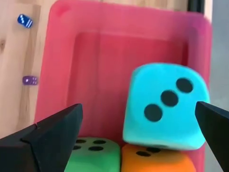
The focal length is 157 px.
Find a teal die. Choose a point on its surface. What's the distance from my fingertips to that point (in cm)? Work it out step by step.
Where the fingertips would meet: pixel (142, 112), depth ≈ 10.9 cm
Teal die: pixel (164, 112), depth ≈ 15.0 cm
Ahead = object depth - fingertip depth = 15.0 - 10.9 = 4.1 cm
Right of the fingertips ≈ 2.5 cm
Down from the fingertips ≈ 0.7 cm
Total distance = √(ahead² + right² + down²) = √(4.1² + 2.5² + 0.7²) = 4.9 cm
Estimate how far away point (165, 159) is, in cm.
16.0
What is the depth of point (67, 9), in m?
0.18
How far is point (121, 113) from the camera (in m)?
0.23
